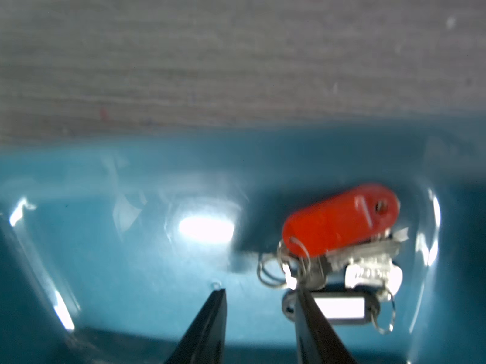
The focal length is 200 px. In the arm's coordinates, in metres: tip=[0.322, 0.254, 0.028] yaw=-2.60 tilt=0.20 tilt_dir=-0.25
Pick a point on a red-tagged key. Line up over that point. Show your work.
Red-tagged key: pixel (338, 220)
Going straight down, the gripper lands at: (270, 280)
Offset right in the image ≈ 0.029 m
Offset up in the image ≈ 0.036 m
Image right, in the arm's axes = (cos(yaw), sin(yaw)) = (cos(-2.60), sin(-2.60)) = (-0.857, -0.516)
Image up, in the arm's axes = (-sin(yaw), cos(yaw)) = (0.516, -0.857)
Move = offset right × image right + offset up × image up = 0.029 × (-0.857, -0.516) + 0.036 × (0.516, -0.857) = (-0.006, -0.046) m
Goal = tip + move = (0.322, 0.254) + (-0.006, -0.046) = (0.316, 0.208) m
Distance to move = √((-0.006)² + (-0.046)²) = 0.046 m
Already lined up (within 0.02 m)? 0.046 ≥ 0.02, so no
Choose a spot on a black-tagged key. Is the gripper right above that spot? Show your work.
Black-tagged key: pixel (338, 307)
Going straight down, the gripper lands at: (270, 280)
Offset right in the image ≈ 0.034 m
Offset up in the image ≈ -0.008 m
Image right, in the arm's axes = (cos(yaw), sin(yaw)) = (cos(-2.60), sin(-2.60)) = (-0.857, -0.516)
Image up, in the arm's axes = (-sin(yaw), cos(yaw)) = (0.516, -0.857)
Move = offset right × image right + offset up × image up = 0.034 × (-0.857, -0.516) + (-0.008) × (0.516, -0.857) = (-0.033, -0.011) m
Goal = tip + move = (0.322, 0.254) + (-0.033, -0.011) = (0.289, 0.243) m
Distance to move = √((-0.033)² + (-0.011)²) = 0.035 m
Lined up (within 0.02 m)? 0.035 ≥ 0.02, so no
